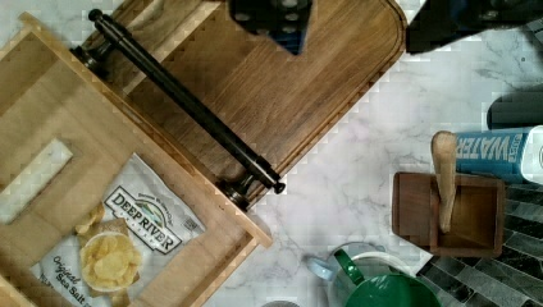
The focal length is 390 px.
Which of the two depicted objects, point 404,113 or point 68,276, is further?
point 404,113

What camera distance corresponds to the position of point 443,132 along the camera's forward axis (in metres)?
0.291

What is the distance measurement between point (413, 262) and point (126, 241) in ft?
1.255

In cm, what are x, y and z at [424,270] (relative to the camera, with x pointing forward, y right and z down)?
(54.7, 20.3, 16.7)

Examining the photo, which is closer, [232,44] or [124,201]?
[124,201]

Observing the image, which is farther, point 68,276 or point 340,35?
point 340,35

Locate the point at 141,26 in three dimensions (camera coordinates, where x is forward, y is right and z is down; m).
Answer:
(0.523, -0.180, -0.163)

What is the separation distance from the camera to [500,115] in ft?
1.838

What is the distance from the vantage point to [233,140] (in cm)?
46.1

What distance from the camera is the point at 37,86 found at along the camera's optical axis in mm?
496

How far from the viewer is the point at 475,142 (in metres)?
0.493

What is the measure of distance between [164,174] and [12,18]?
28.3 centimetres

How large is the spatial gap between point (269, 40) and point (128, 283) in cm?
35.2

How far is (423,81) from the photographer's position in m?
0.561

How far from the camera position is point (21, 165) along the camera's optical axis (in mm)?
492

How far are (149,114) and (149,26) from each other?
0.384 ft

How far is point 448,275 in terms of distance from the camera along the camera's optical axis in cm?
50.3

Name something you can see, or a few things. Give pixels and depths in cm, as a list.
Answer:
- small pale block (32, 183): 45.9 cm
